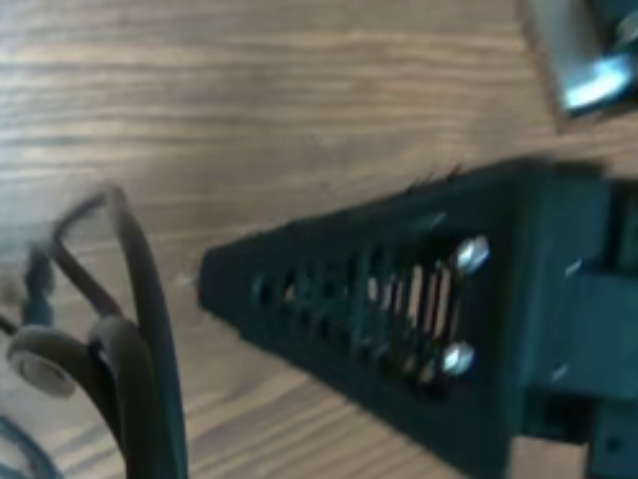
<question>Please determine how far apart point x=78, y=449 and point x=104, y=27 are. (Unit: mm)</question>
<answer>183</answer>
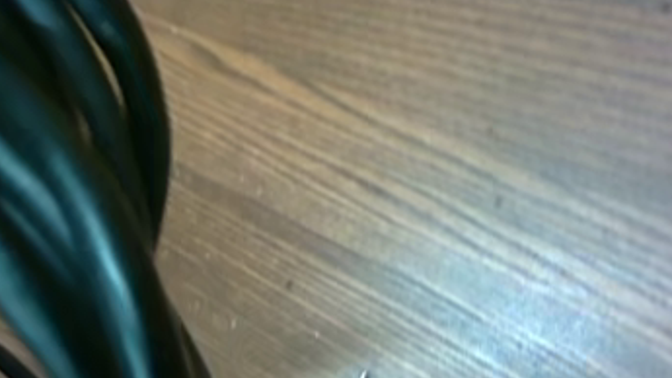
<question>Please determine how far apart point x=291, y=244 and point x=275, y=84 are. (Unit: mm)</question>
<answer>90</answer>
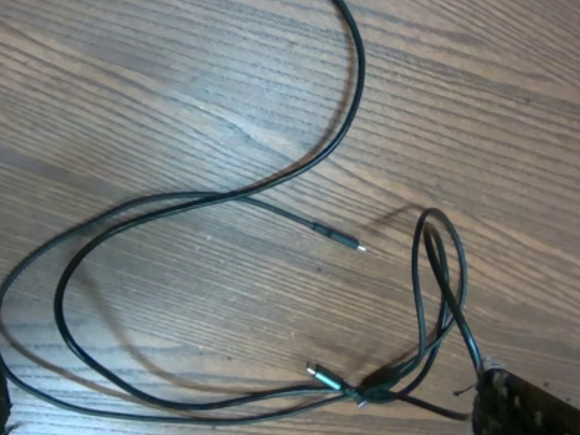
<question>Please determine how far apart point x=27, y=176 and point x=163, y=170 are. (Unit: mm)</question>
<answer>85</answer>
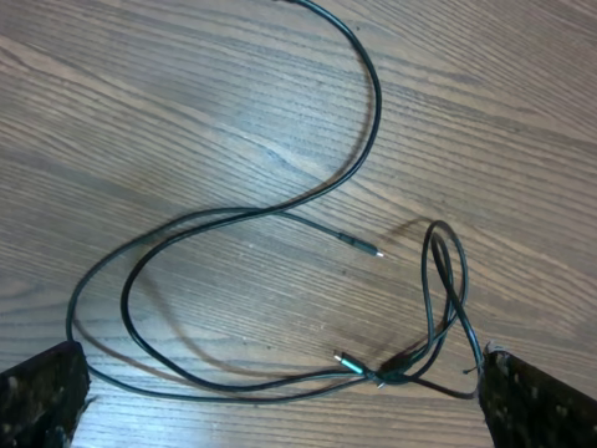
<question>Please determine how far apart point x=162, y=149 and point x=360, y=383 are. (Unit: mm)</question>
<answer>271</answer>
